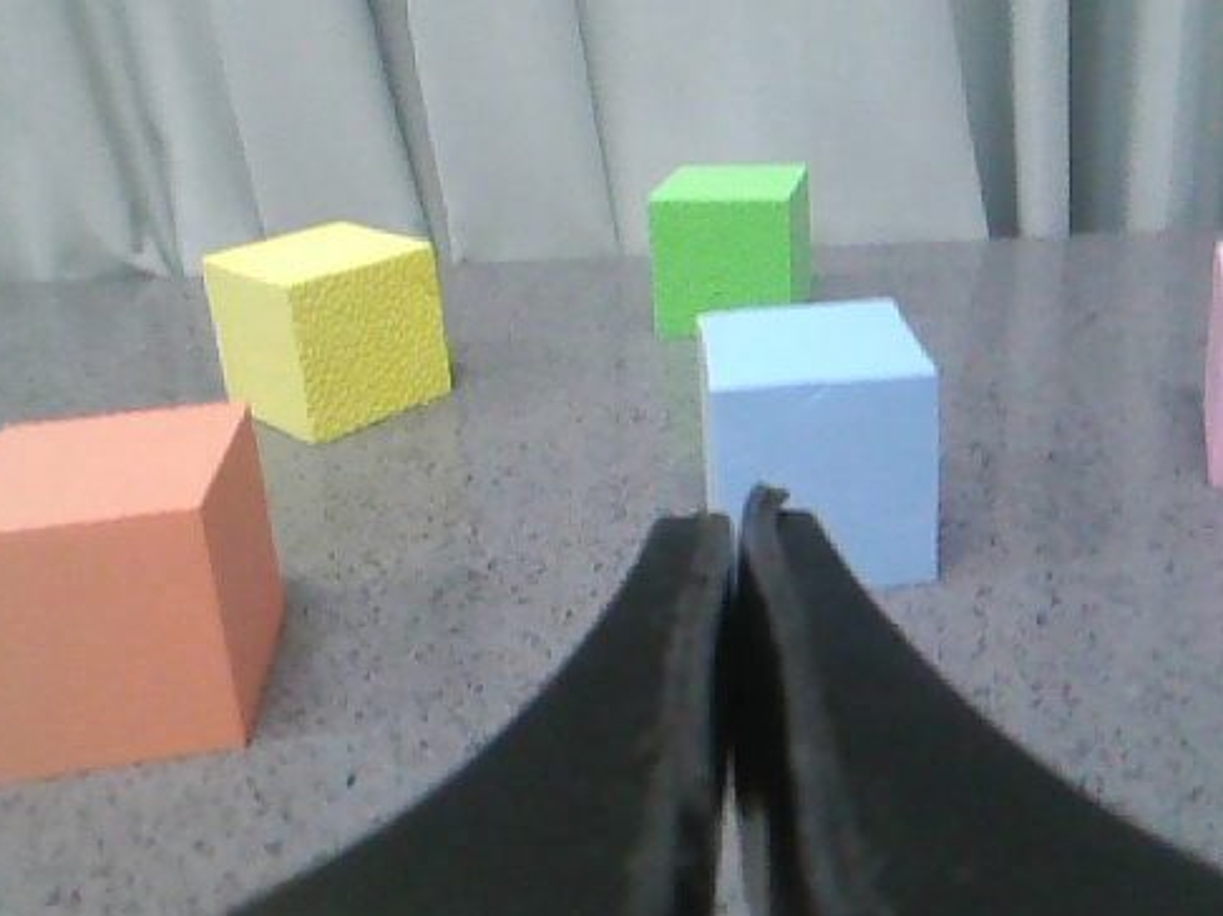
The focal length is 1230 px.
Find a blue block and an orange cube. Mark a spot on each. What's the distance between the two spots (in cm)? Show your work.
Blue block: pixel (816, 388), depth ≈ 31.6 cm
Orange cube: pixel (101, 557), depth ≈ 26.8 cm
Offset in the image plane ≈ 16.1 cm
Depth offset = 31.6 - 26.8 = 4.8 cm
Distance = sqrt(offset in the image plane^2 + depth offset^2) = sqrt(16.1^2 + 4.8^2) = 16.8 cm
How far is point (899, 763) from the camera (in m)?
0.073
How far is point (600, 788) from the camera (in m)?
0.069
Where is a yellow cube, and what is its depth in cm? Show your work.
Position in the image: (330, 313)
Edges: (220, 354), (442, 308)
Span in pixels = sqrt((442 - 220)^2 + (354 - 308)^2) = 227 px
Actual span ≈ 8.4 cm
Depth = focal length * actual span / span in pixels = 1230 * 8.4 / 227 = 45.5 cm
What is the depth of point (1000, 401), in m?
0.449
